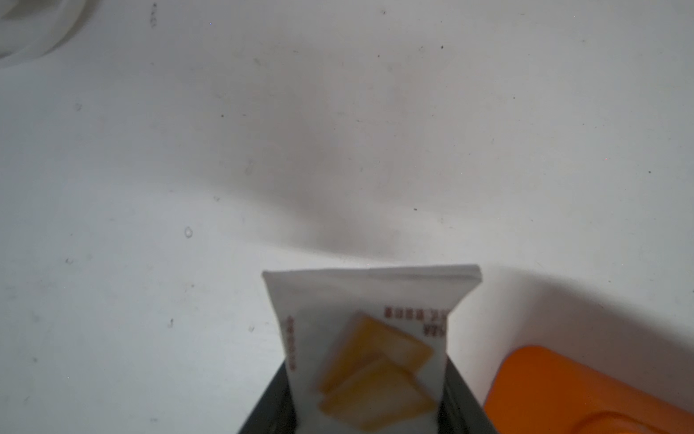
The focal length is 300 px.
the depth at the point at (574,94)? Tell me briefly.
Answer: The point at (574,94) sits 156 mm from the camera.
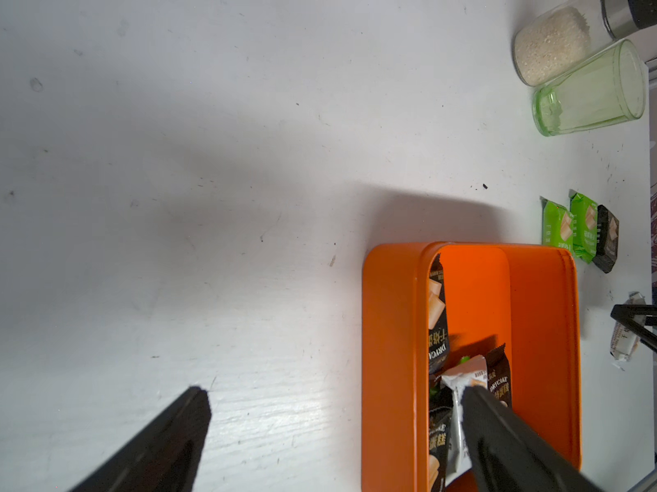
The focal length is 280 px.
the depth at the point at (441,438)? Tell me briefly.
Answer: The point at (441,438) sits 187 mm from the camera.
